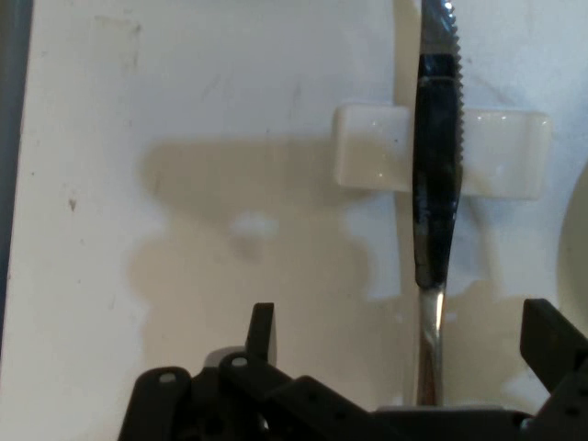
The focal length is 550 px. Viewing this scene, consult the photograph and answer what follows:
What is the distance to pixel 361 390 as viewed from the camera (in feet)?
0.775

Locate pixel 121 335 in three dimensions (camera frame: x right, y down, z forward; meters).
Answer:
(-0.076, 0.051, 0.247)

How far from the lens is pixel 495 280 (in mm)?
223

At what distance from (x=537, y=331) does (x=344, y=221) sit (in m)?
0.089

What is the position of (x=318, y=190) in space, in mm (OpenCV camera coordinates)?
(10, -12, 227)

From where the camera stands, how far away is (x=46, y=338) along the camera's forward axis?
0.826ft

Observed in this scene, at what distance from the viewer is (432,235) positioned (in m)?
0.208

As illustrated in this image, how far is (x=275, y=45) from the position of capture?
22.2 centimetres

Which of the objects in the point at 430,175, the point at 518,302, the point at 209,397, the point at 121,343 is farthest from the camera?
the point at 121,343

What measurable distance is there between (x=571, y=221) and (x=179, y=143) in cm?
15.9

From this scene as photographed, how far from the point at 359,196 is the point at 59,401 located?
16.5cm

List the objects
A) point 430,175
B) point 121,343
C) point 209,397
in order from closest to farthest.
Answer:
point 209,397 < point 430,175 < point 121,343

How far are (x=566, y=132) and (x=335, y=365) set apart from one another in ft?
0.425

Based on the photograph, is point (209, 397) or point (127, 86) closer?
point (209, 397)

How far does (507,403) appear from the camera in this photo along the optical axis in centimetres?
22.9

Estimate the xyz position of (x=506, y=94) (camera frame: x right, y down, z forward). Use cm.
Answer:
(8.0, -4.8, 21.2)

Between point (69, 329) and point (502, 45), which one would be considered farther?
point (69, 329)

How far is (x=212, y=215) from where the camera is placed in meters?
0.234

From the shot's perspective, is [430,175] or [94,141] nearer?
[430,175]

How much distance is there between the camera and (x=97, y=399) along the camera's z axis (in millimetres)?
252

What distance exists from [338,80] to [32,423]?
0.678ft

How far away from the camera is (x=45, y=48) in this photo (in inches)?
9.21

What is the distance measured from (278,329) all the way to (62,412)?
0.358 ft
